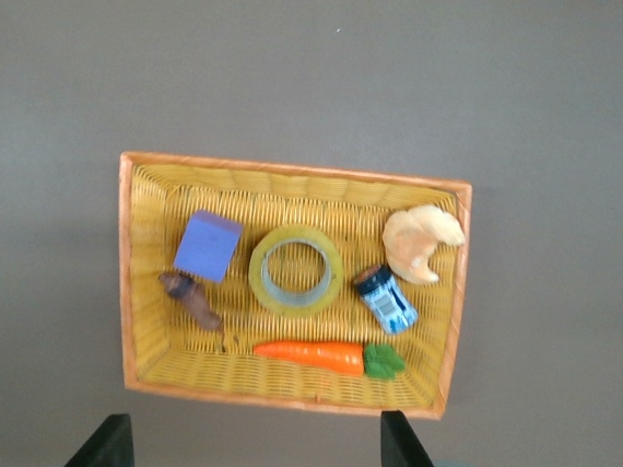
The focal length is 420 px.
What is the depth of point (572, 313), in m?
0.545
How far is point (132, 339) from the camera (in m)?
0.500
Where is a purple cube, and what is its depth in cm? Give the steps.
Pixel: (209, 243)
Edges: (183, 236), (232, 255)
Apparent size = sqrt((232 - 183)^2 + (255 - 236)^2) = 53 px
Physical size ≈ 5.7 cm
Distance = focal length * physical size / apparent size = 420 * 5.7 / 53 = 45.2 cm
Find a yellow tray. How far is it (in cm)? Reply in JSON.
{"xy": [172, 358], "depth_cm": 54.6}
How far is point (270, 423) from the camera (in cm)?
58.4
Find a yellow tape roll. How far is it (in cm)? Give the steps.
Pixel: (281, 301)
Edges: (249, 271), (342, 271)
Apparent size = 342 - 249 = 93 px
Physical size ≈ 11.0 cm
Distance = focal length * physical size / apparent size = 420 * 11.0 / 93 = 49.7 cm
